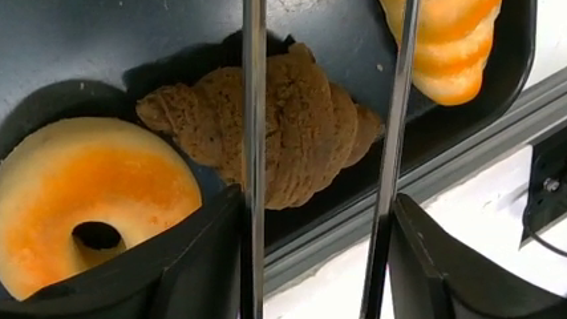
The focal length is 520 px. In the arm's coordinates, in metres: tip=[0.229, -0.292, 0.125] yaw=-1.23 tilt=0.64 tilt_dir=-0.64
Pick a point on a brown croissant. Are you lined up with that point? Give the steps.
Brown croissant: at (320, 133)
Going straight down, the gripper lands at: (208, 84)
Offset right in the picture ≈ 0.038 m
Offset up in the picture ≈ -0.021 m
Picture right, in the arm's axes = (cos(yaw), sin(yaw)) = (cos(-1.23), sin(-1.23)) = (0.334, -0.942)
Picture up, in the arm's axes = (-sin(yaw), cos(yaw)) = (0.942, 0.334)
Move = offset right × picture right + offset up × picture up = 0.038 × (0.334, -0.942) + (-0.021) × (0.942, 0.334) = (-0.007, -0.043) m
New position = tip + move = (0.229, -0.292) + (-0.007, -0.043) = (0.222, -0.335) m
Length of the move = √((-0.007)² + (-0.043)²) = 0.044 m
Lined up (within 0.02 m)? 0.044 ≥ 0.02, so no
